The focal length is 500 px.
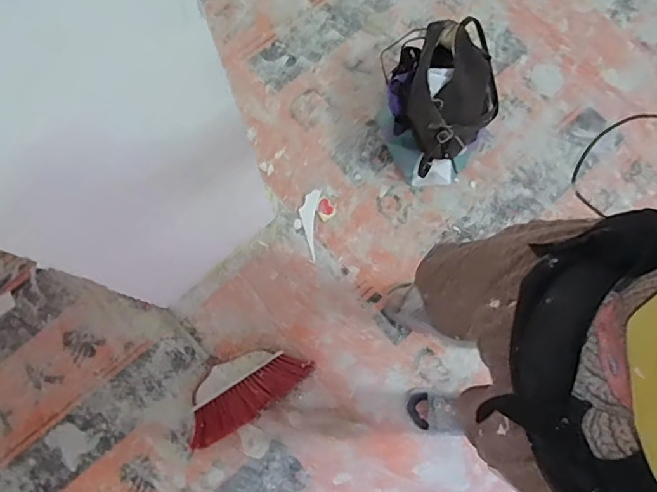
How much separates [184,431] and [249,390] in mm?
201

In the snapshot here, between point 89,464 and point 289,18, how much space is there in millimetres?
1439

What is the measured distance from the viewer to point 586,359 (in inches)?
16.14

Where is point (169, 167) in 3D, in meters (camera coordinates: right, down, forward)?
(-0.266, -0.131, 0.837)

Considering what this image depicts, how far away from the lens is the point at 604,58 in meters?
1.605

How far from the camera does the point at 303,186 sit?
1.481m

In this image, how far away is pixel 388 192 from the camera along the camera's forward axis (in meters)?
1.466

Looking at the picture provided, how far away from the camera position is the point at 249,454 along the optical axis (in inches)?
51.03

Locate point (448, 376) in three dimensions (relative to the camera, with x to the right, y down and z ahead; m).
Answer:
(0.323, 0.351, 1.345)

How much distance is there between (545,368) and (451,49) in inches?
37.82

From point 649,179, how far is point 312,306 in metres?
1.069

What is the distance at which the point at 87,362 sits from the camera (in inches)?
53.36

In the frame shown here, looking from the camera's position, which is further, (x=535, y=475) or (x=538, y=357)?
(x=535, y=475)

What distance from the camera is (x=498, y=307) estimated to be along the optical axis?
63.9 centimetres

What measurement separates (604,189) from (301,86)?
96.1 centimetres

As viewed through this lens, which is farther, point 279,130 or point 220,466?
point 279,130

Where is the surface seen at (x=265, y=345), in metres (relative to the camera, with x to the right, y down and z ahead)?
(-0.172, 0.270, 1.361)

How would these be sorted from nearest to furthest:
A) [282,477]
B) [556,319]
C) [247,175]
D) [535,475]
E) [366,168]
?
1. [556,319]
2. [535,475]
3. [247,175]
4. [282,477]
5. [366,168]

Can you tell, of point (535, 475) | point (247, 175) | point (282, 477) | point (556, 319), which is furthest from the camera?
point (282, 477)

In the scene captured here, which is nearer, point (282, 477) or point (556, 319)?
point (556, 319)

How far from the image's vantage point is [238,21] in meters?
1.617

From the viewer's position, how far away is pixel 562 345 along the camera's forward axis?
0.464 metres

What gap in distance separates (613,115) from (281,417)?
1342 mm
